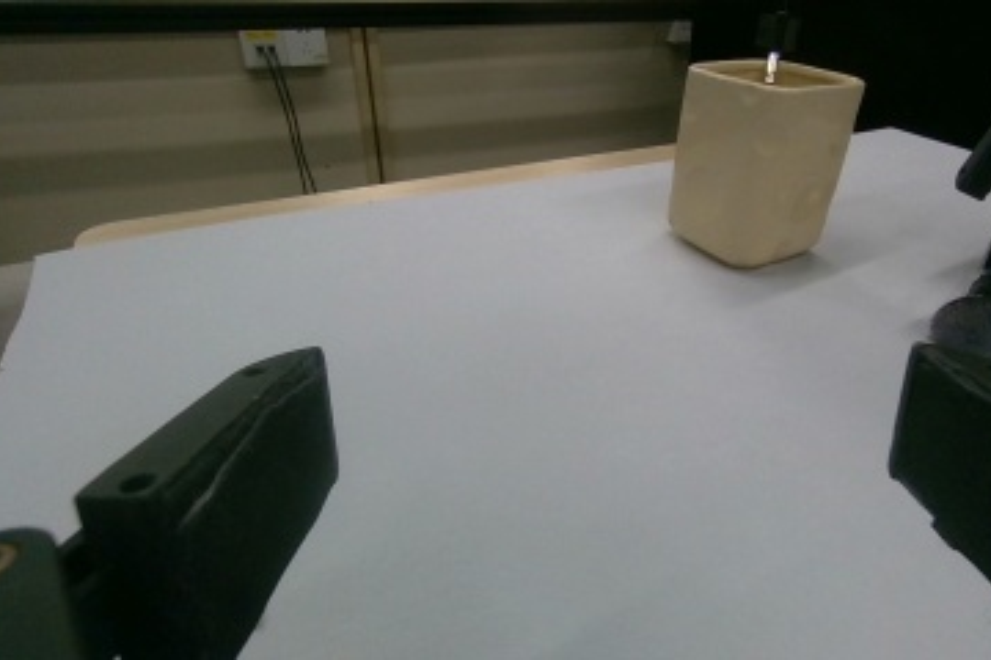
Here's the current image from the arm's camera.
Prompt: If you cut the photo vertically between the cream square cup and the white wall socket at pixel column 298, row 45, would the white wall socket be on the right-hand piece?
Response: No

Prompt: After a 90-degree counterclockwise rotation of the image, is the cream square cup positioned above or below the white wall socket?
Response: Above

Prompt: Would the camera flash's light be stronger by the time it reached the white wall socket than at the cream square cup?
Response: No

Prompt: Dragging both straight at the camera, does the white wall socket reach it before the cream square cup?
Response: No

